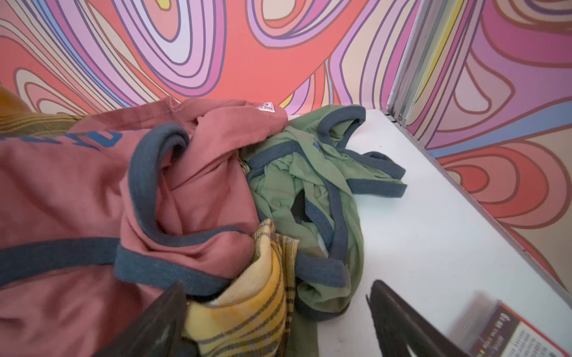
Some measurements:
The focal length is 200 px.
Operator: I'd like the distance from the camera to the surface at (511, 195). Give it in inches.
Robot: 10.4 inches.
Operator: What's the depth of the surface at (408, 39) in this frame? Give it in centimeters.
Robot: 38.4 centimeters.
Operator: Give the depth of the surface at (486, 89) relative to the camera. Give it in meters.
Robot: 0.285 meters.
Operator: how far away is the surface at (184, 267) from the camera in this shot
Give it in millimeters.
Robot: 121 millimeters.
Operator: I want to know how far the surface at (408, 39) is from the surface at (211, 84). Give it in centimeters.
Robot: 39.5 centimeters.
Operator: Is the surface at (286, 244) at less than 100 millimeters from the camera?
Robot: No.
